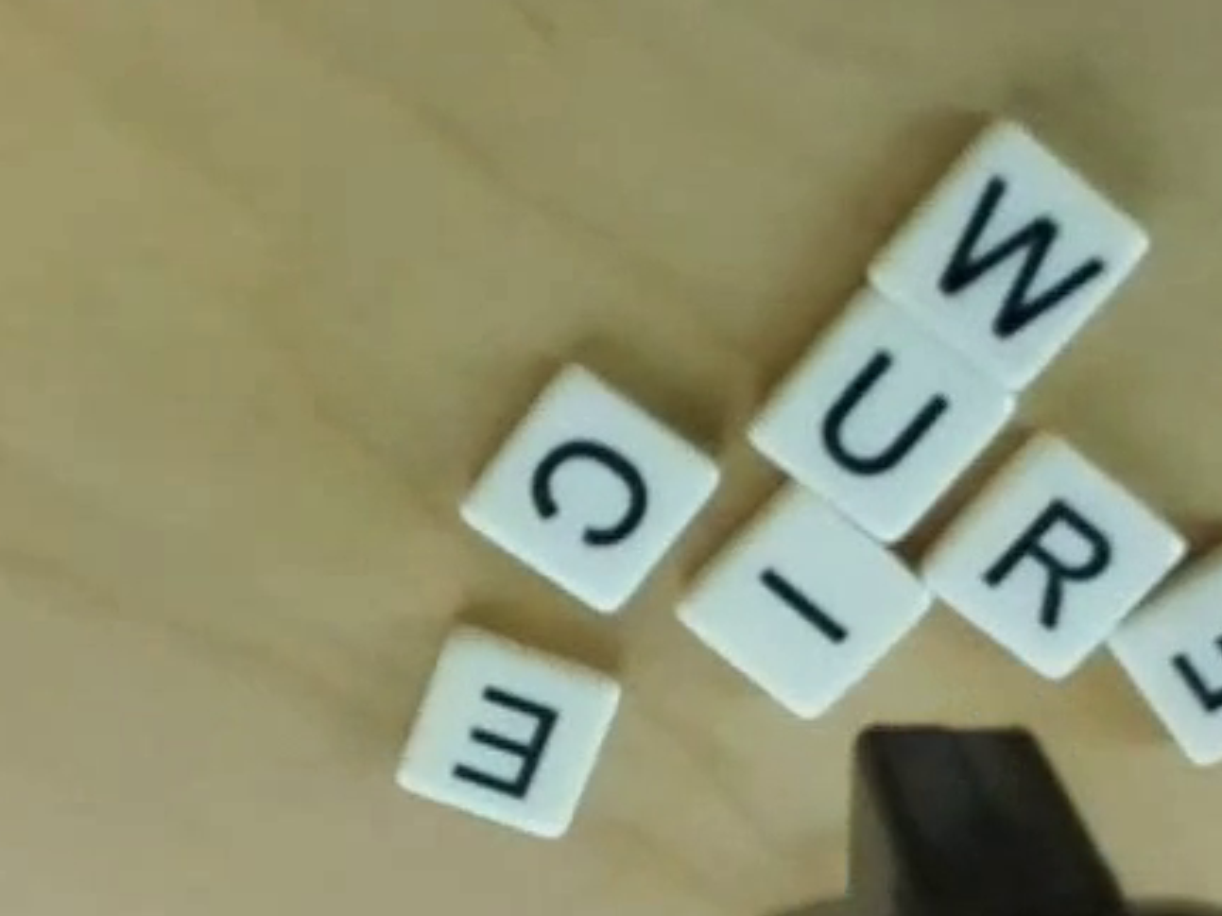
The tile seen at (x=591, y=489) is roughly 19 mm across.
